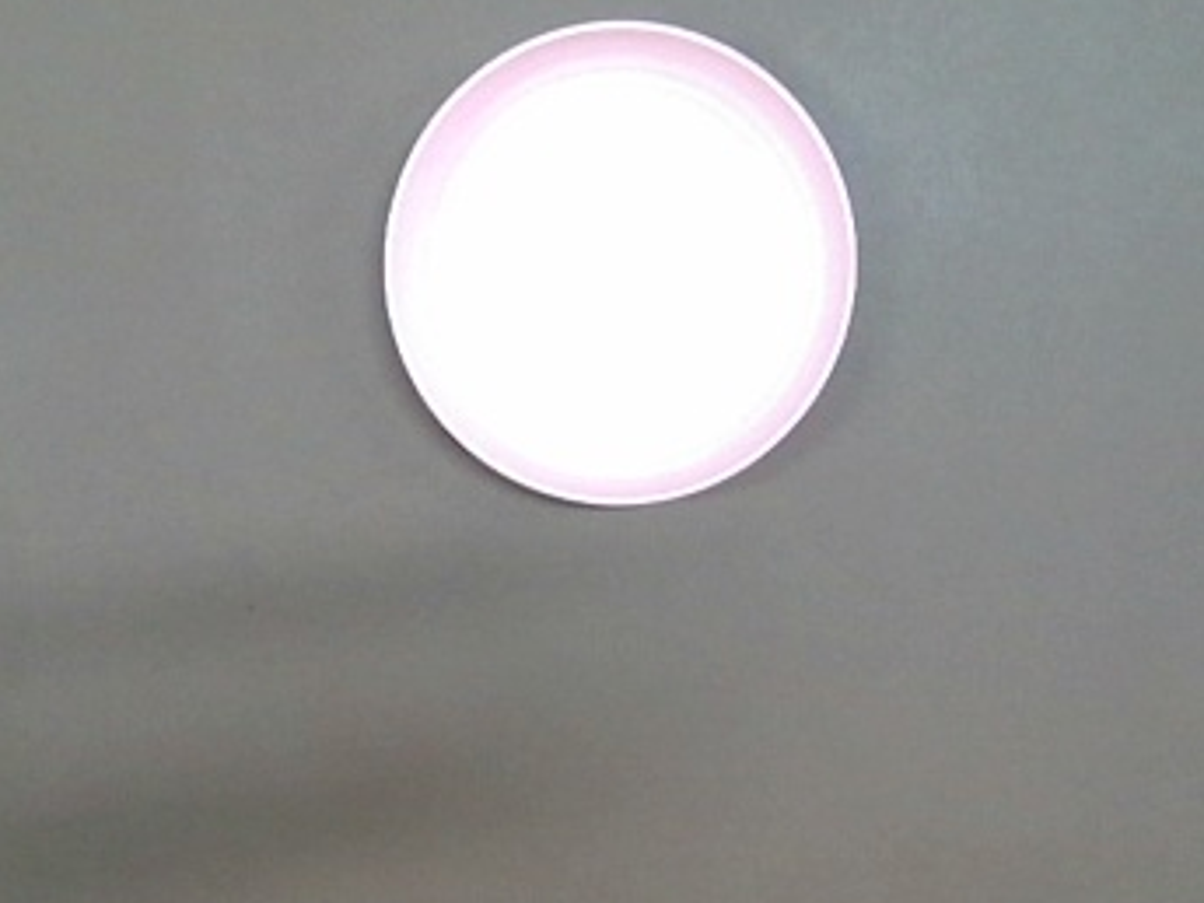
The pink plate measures 19.6 centimetres across.
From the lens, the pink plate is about 57.3 centimetres away.
